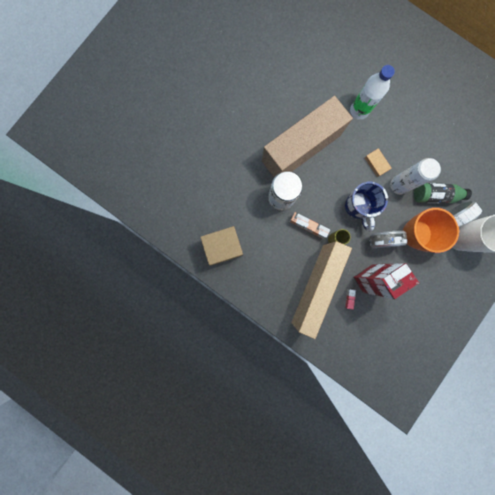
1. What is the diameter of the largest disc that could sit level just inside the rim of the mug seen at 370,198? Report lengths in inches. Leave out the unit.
3
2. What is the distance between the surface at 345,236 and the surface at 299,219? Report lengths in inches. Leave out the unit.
5
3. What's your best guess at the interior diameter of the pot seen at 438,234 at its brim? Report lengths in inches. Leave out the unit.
4
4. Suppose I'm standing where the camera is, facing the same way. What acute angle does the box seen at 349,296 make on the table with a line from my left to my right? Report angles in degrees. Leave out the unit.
81
